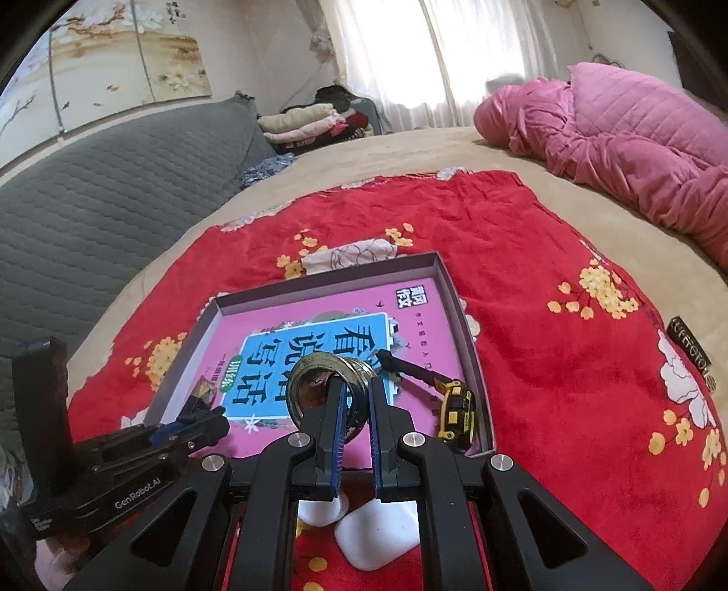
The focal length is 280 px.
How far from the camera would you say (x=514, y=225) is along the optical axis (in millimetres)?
357

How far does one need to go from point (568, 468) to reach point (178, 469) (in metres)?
0.238

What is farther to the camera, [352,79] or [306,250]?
[352,79]

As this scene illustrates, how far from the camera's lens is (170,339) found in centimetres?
35.4

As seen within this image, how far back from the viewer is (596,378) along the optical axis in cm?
16.6

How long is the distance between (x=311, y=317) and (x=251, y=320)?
87mm

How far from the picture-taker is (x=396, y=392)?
0.694 feet

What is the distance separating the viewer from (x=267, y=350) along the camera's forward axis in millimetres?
287

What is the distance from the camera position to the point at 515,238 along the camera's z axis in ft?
1.095

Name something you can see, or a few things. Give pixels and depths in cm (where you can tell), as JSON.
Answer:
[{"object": "book", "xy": [423, 328], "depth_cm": 25.6}, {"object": "pliers", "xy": [455, 405], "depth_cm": 14.5}, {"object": "brass-coloured metal ring", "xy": [321, 387]}, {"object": "white case", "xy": [380, 532], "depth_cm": 12.9}, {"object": "box", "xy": [446, 283], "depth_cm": 27.1}]

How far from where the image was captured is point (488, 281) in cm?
28.8

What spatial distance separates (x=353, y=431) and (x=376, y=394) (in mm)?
26

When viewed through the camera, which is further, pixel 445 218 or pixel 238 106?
pixel 238 106

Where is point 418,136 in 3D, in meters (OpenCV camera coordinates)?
(0.300, -0.878, 1.184)

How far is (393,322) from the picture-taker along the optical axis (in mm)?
273

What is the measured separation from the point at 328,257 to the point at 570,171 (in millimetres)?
628

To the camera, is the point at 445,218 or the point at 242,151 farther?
the point at 242,151

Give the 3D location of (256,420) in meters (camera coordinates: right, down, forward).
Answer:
(-0.088, 0.094, 0.220)
